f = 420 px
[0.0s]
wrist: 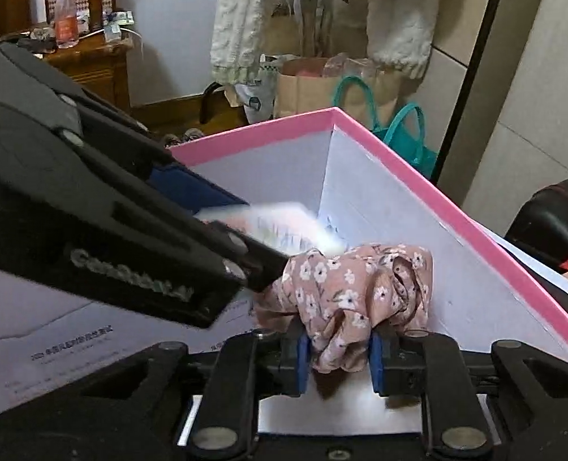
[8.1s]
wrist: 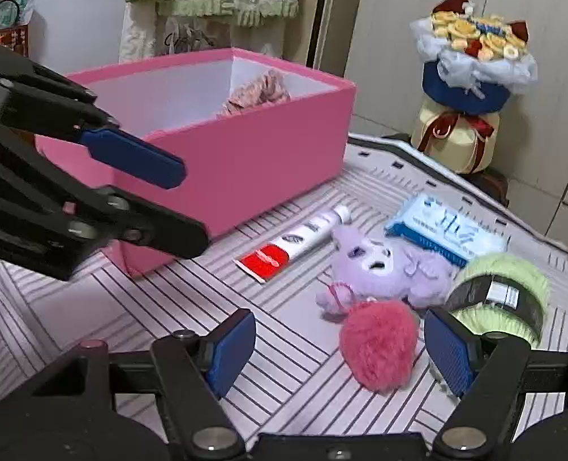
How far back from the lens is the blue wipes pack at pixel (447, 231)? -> 38.4 cm
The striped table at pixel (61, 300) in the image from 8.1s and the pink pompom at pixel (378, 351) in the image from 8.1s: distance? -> 22.9 cm
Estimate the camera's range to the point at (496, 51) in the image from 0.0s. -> 86.0 cm
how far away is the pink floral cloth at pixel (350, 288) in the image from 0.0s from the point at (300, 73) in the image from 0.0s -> 106.9 cm
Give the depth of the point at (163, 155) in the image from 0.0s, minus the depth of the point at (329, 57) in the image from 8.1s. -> -116.5 cm
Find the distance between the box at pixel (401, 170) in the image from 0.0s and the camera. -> 21.4 cm
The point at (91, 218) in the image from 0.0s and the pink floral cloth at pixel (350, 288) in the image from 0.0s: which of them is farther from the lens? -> The pink floral cloth at pixel (350, 288) in the image from 0.0s
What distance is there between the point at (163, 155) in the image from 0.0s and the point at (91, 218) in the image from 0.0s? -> 9.9 cm
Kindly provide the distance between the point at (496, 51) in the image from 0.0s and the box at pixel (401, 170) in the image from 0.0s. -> 88.3 cm
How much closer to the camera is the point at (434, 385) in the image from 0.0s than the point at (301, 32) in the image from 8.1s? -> 124.7 cm
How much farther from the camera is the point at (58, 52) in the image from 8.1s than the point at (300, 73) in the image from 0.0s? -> 29.8 cm
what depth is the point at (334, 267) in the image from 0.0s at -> 12.4 cm
